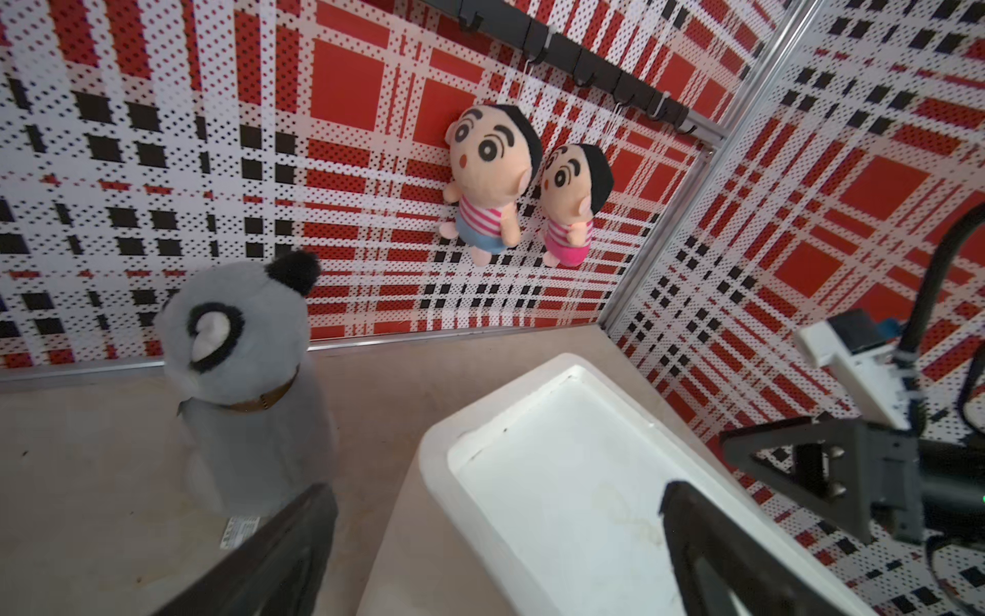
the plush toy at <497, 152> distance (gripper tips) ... 36 centimetres
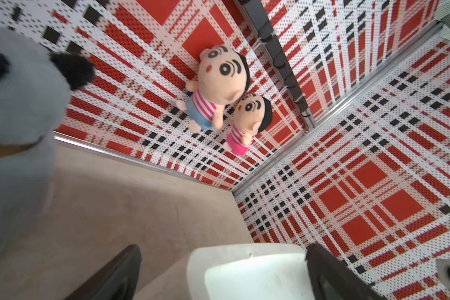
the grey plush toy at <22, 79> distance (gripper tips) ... 23 centimetres
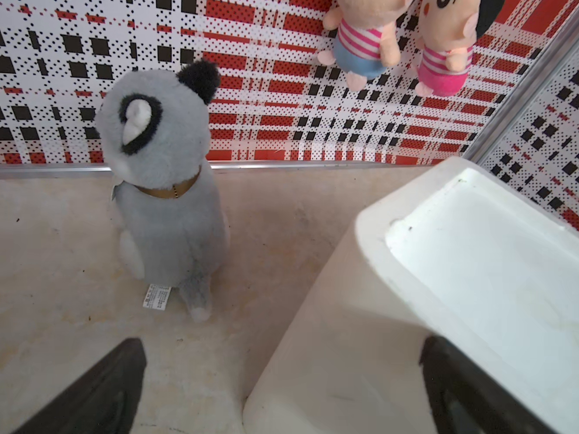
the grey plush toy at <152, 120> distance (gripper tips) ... 21 centimetres
